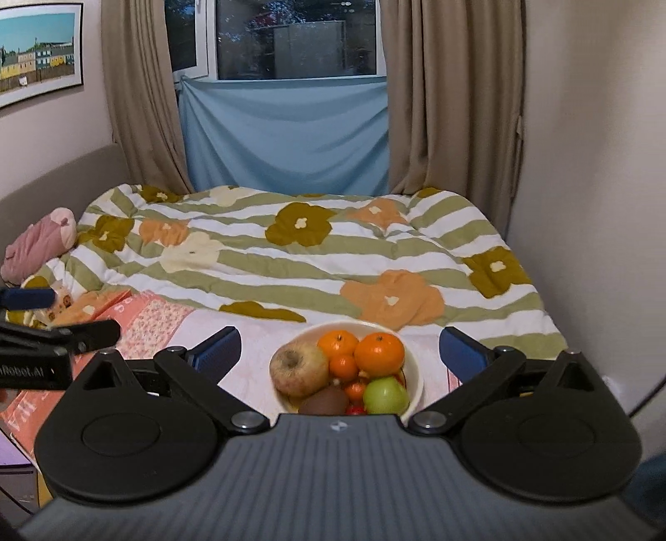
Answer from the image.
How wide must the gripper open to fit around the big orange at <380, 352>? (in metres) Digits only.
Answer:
0.058
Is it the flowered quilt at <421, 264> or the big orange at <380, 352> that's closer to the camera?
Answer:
big orange
